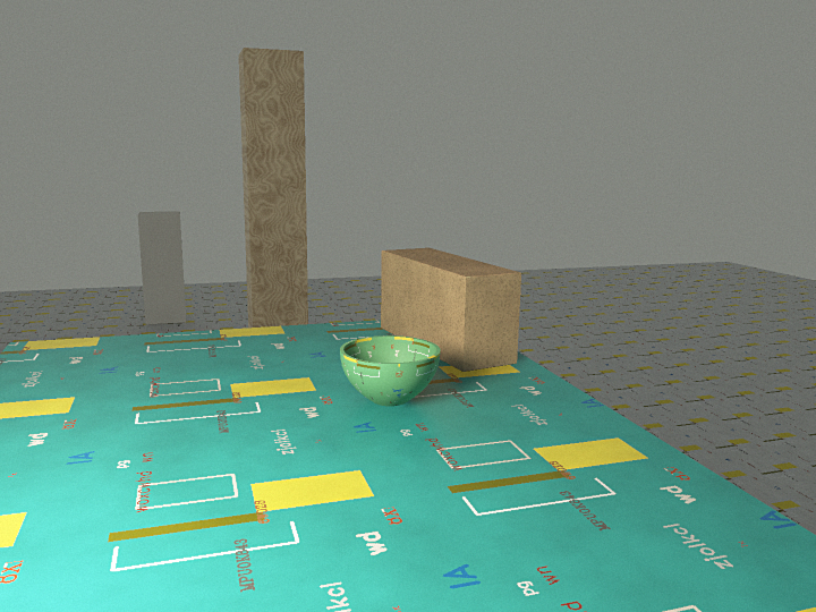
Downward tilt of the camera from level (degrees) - 13°
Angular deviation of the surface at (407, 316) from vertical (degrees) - 0°
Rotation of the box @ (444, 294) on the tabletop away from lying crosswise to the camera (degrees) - 63°
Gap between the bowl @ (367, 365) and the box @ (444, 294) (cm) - 7 centimetres
